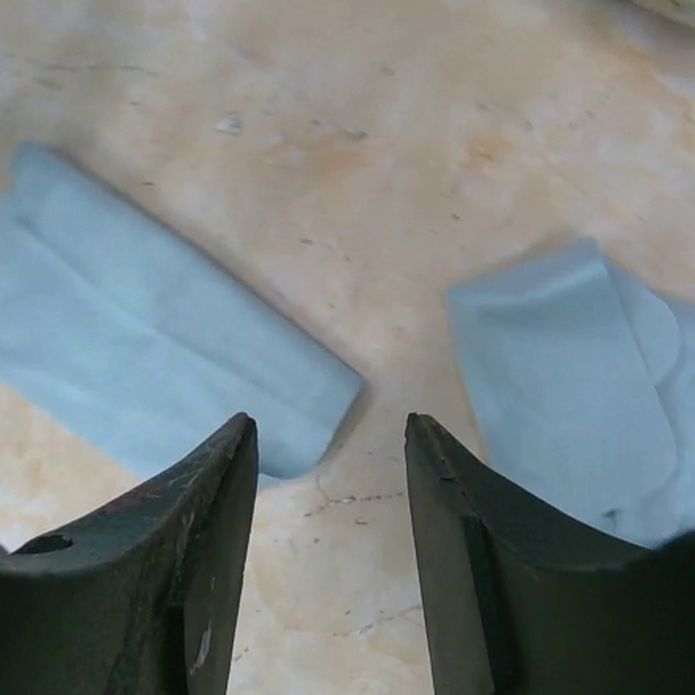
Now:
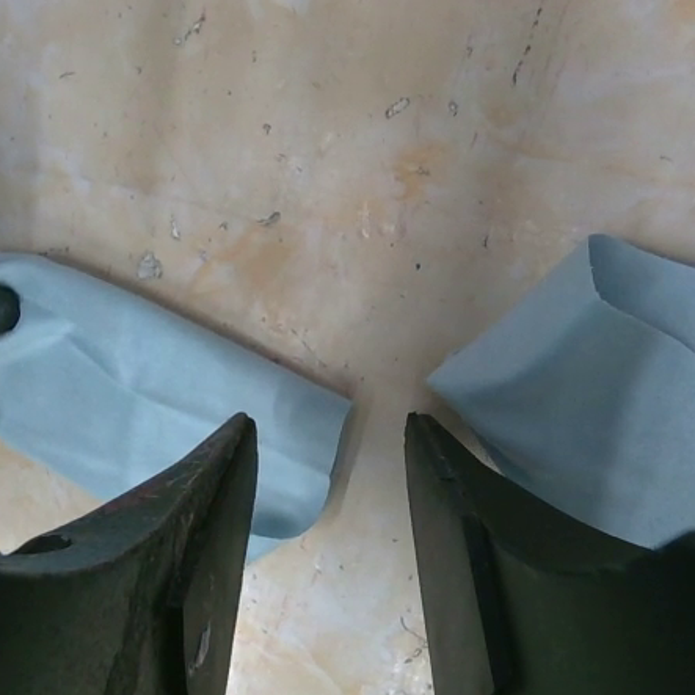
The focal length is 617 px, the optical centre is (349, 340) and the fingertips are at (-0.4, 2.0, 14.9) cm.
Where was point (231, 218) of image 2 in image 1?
[324, 120]
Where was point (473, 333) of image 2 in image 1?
[473, 278]
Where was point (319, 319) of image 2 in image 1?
[359, 222]
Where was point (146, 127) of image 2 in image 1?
[283, 19]
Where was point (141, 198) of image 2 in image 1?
[252, 69]
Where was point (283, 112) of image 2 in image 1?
[403, 66]
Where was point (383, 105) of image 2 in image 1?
[480, 100]
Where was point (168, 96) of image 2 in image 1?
[315, 7]
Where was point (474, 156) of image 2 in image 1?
[527, 162]
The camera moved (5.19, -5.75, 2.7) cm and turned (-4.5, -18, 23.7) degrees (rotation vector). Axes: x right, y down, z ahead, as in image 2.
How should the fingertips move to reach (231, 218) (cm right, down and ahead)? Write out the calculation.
Match in image 1: (324, 120)
Lens distortion: small
Without the rotation = (324, 120) rotated by (4.5, 18, -23.7) degrees = (416, 51)
Disparity in x = 416 - 231 = 185 px
Pixels from centre = 416 - 349 = 67 px
Depth = (focal length * move right - pixels from centre * move ahead) / disparity = (617 * 5.19 - 67 * 2.7) / 185 = (3202.23 - 180.9) / 185 = 3021.33 / 185 = 16.3 cm
Right of the camera = (x - centre x) * depth / focal length = (231 - 349) * 16.3 / 617 = -3.1 cm
Down from the camera = (y - centre y) * depth / focal length = (218 - 340) * 16.3 / 617 = -3.2 cm
From the fingertips = (right, down, depth) - fingertips = (-3.1, -3.2, 16.3) - (-0.4, 2.0, 14.9) = (-2.7, -5.2, 1.4) cm
Between the fingers? no
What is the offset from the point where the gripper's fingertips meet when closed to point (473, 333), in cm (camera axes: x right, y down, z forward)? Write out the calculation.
Match in image 1: (473, 278)
Lens distortion: small
Without the rotation = (473, 278) rotated by (4.5, 18, -23.7) degrees = (640, 126)
Disparity in y = 126 - 333 = -207 px
Pixels from centre = 126 - 340 = -214 px
Depth = (focal length * move down - pixels from centre * move ahead) / disparity = (617 * (-5.75) - (-214) * 2.7) / (-207) = (-3547.75 - (-577.8)) / (-207) = -2969.95 / (-207) = 14.3 cm
Right of the camera = (x - centre x) * depth / focal length = (473 - 349) * 14.3 / 617 = 2.9 cm
Down from the camera = (y - centre y) * depth / focal length = (333 - 340) * 14.3 / 617 = -0.2 cm
From the fingertips = (right, down, depth) - fingertips = (2.9, -0.2, 14.3) - (-0.4, 2.0, 14.9) = (3.3, -2.2, -0.6) cm
Between the fingers? no
